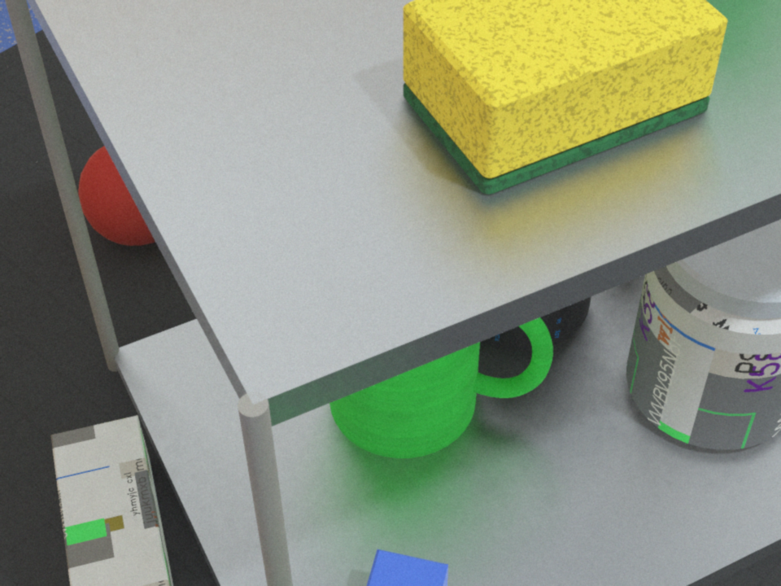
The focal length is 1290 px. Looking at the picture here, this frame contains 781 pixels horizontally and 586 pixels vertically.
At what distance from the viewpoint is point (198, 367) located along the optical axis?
0.70m

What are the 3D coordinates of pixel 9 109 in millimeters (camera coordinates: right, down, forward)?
(-255, -123, 861)

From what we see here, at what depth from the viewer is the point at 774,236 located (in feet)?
1.96

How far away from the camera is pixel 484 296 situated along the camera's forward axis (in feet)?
1.24

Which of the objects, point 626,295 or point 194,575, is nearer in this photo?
point 194,575

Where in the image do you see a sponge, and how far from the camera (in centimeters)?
(554, 76), 38.4 centimeters

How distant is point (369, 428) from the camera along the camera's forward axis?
2.117 ft

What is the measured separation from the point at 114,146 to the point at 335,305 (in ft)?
0.33

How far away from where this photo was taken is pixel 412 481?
64.9cm

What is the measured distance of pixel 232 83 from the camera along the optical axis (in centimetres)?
44.3

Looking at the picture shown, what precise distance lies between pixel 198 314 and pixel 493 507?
0.29 metres

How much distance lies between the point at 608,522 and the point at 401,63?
285 millimetres

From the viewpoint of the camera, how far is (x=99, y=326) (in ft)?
2.25

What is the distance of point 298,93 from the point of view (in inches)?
17.29

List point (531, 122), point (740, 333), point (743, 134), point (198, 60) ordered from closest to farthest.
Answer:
point (531, 122) → point (743, 134) → point (198, 60) → point (740, 333)

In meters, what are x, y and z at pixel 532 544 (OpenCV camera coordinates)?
(0.069, 0.122, 0.625)

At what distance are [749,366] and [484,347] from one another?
0.513 feet

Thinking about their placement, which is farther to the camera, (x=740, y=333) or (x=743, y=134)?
(x=740, y=333)
